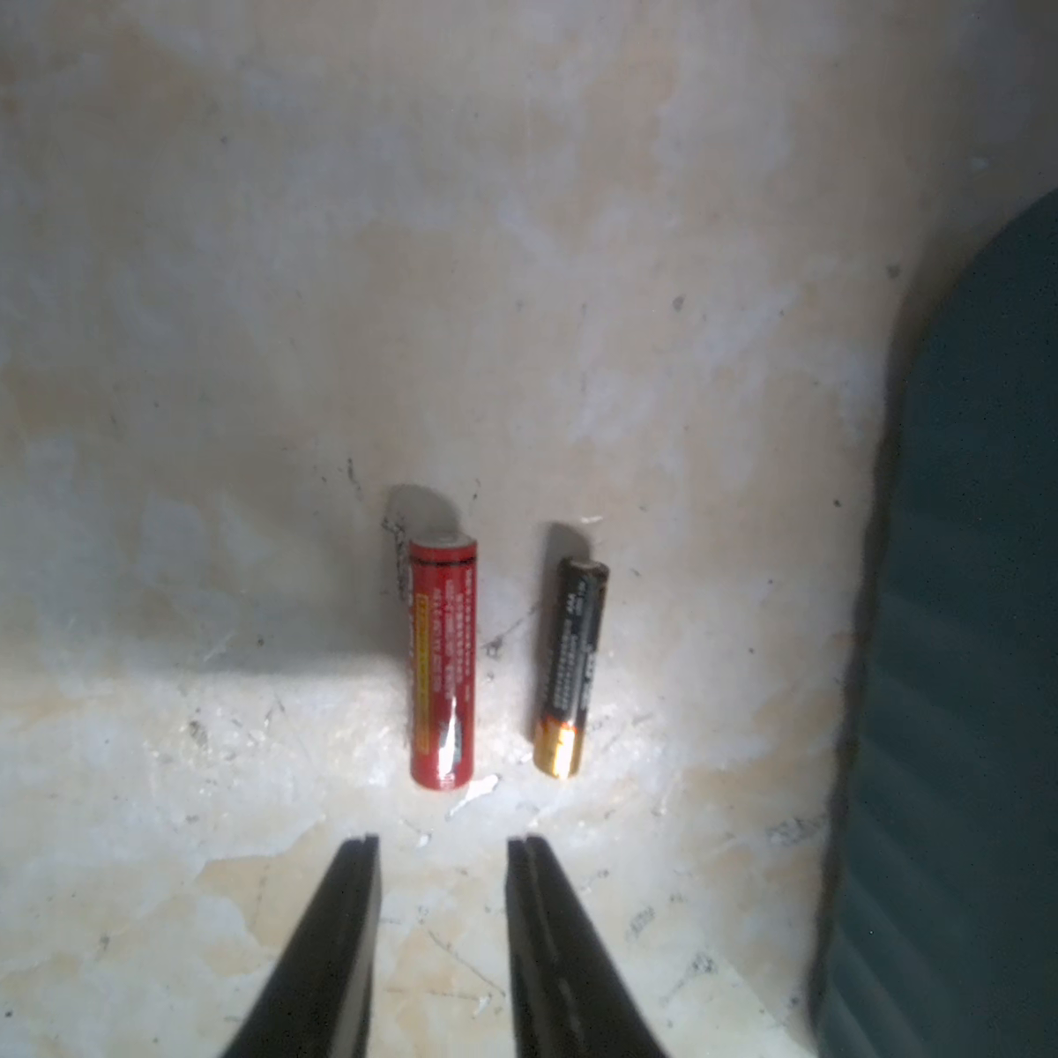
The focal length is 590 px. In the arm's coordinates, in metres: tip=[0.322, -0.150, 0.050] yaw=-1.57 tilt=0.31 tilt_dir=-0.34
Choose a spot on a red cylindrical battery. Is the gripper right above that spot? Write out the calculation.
Red cylindrical battery: pixel (443, 664)
Where the gripper would land: (447, 779)
Offset right in the picture ≈ 0.000 m
Offset up in the picture ≈ 0.023 m
Picture right, in the arm's axes = (cos(yaw), sin(yaw)) = (cos(-1.57), sin(-1.57)) = (0.001, -1.000)
Picture up, in the arm's axes = (-sin(yaw), cos(yaw)) = (1.000, 0.001)
Move = offset right * picture right + offset up * picture up = 0.000 * (0.001, -1.000) + 0.023 * (1.000, 0.001) = (0.023, 0.000) m
Target = tip + move = (0.322, -0.150) + (0.023, 0.000) = (0.345, -0.150) m
Distance to move = sqrt(0.023^2 + 0.000^2) = 0.023 m
Lined up (within 0.02 m)? 0.023 >= 0.02, so no
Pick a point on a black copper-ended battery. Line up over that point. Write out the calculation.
Black copper-ended battery: pixel (570, 667)
Where the gripper would land: (447, 779)
Offset right in the picture ≈ 0.026 m
Offset up in the picture ≈ 0.019 m
Picture right, in the arm's axes = (cos(yaw), sin(yaw)) = (cos(-1.57), sin(-1.57)) = (0.001, -1.000)
Picture up, in the arm's axes = (-sin(yaw), cos(yaw)) = (1.000, 0.001)
Move = offset right * picture right + offset up * picture up = 0.026 * (0.001, -1.000) + 0.019 * (1.000, 0.001) = (0.019, -0.026) m
Target = tip + move = (0.322, -0.150) + (0.019, -0.026) = (0.341, -0.176) m
Distance to move = sqrt(0.019^2 + (-0.026)^2) = 0.032 m
Lined up to begin with (within 0.02 m)? 0.032 >= 0.02, so no
